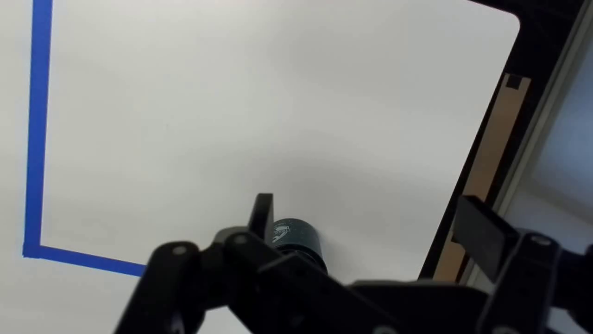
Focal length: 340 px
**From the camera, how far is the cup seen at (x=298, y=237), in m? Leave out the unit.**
0.473

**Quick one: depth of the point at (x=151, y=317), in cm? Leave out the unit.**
8.2

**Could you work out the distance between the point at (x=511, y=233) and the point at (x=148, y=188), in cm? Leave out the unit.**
49.6

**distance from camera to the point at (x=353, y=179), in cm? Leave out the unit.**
52.1

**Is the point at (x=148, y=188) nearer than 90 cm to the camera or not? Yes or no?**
Yes.

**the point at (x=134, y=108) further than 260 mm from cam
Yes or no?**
Yes.

